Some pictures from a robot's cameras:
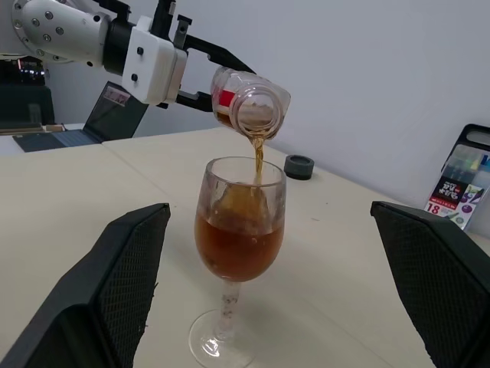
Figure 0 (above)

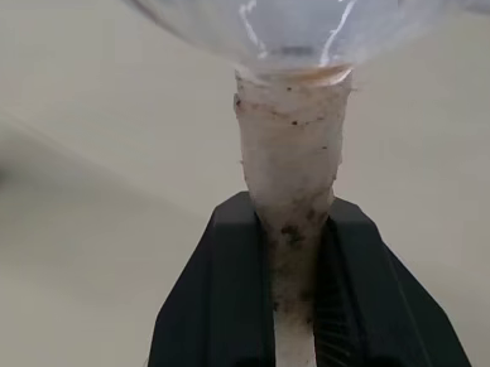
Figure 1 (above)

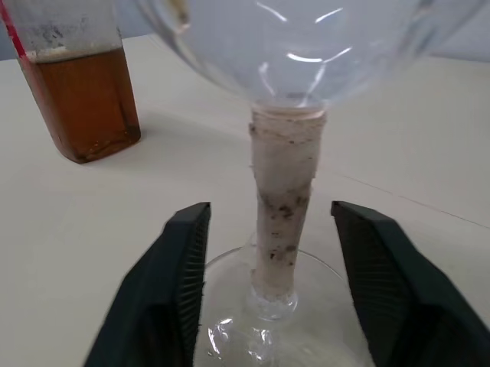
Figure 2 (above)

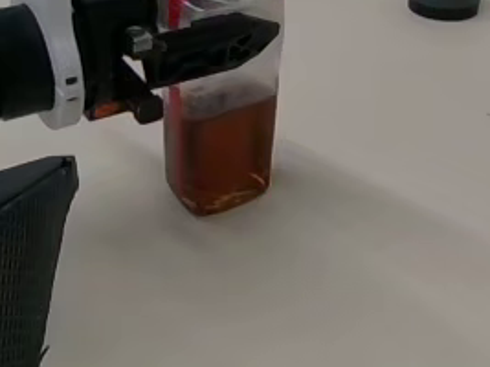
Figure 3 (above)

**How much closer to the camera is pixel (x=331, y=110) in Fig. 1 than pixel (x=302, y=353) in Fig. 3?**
26.2cm.

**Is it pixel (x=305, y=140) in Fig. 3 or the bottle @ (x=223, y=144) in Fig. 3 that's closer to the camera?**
The bottle @ (x=223, y=144) in Fig. 3.

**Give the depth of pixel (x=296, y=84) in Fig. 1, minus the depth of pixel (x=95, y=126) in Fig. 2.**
-13.8cm.

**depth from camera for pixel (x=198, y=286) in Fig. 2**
Approximately 7.1cm.

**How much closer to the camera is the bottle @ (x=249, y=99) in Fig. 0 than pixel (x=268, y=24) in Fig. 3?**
12.3cm.

